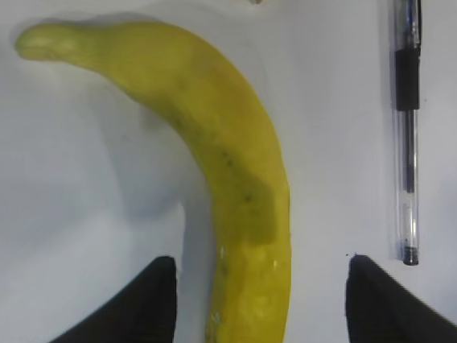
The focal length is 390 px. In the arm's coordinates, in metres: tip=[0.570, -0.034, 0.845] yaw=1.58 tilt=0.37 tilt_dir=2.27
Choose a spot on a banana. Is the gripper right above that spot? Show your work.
Banana: pixel (238, 184)
Going straight down, the gripper lands at: (237, 251)
Gap right in the picture ≈ 0.000 m
Gap up in the picture ≈ 0.026 m
Picture right, in the arm's axes = (cos(yaw), sin(yaw)) = (cos(1.58), sin(1.58)) = (-0.009, 1.000)
Picture up, in the arm's axes = (-sin(yaw), cos(yaw)) = (-1.000, -0.009)
Move = gap right × picture right + gap up × picture up = 0.000 × (-0.009, 1.000) + 0.026 × (-1.000, -0.009) = (-0.026, 0.000) m
Target = tip + move = (0.570, -0.034) + (-0.026, 0.000) = (0.544, -0.034) m
Length of the move = √((-0.026)² + 0.000²) = 0.026 m
Lined up (within 0.02 m)? 0.026 ≥ 0.02, so no
